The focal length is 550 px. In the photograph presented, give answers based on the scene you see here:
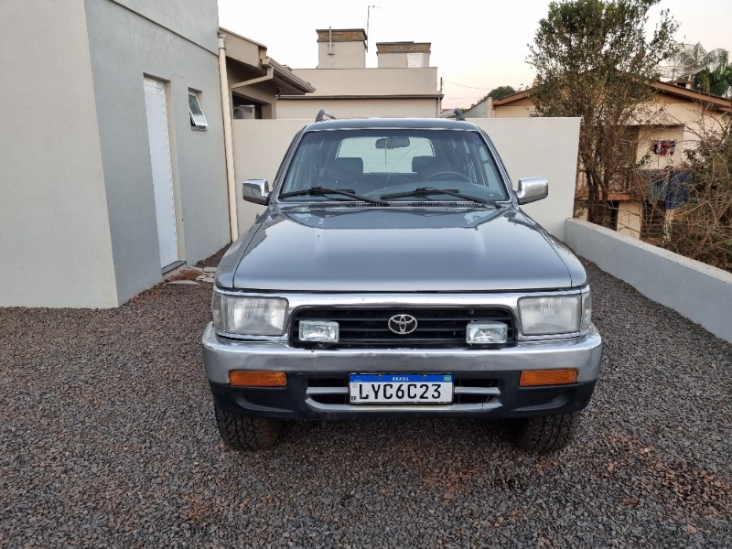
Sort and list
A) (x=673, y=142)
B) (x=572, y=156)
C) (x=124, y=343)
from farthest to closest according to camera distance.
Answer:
1. (x=572, y=156)
2. (x=673, y=142)
3. (x=124, y=343)

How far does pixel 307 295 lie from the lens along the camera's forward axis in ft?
7.76

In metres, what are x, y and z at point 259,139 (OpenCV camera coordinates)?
(-1.90, -2.41, 9.82)

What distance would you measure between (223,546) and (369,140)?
2.72 meters

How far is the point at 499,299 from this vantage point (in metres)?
2.36

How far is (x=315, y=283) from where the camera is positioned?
7.77 feet

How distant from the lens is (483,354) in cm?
235

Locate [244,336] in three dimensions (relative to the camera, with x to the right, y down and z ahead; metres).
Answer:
(-0.54, 0.27, 2.44)

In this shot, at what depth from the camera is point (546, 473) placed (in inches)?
112

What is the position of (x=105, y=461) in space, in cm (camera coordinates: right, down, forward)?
(-141, 101, 297)

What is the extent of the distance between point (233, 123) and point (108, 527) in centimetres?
837

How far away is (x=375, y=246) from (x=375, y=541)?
130cm

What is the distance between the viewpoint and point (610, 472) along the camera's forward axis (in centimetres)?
284

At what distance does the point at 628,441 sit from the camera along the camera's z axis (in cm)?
314

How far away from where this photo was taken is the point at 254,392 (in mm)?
2443

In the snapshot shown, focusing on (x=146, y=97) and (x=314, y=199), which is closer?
(x=314, y=199)

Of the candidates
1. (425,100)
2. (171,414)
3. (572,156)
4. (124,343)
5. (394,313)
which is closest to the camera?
(394,313)

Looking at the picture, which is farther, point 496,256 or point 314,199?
point 314,199

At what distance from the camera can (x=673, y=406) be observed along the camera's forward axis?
3572mm

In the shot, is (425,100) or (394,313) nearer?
(394,313)

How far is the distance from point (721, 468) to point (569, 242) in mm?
6830

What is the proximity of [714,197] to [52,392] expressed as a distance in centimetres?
721

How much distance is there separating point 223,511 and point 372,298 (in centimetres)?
122
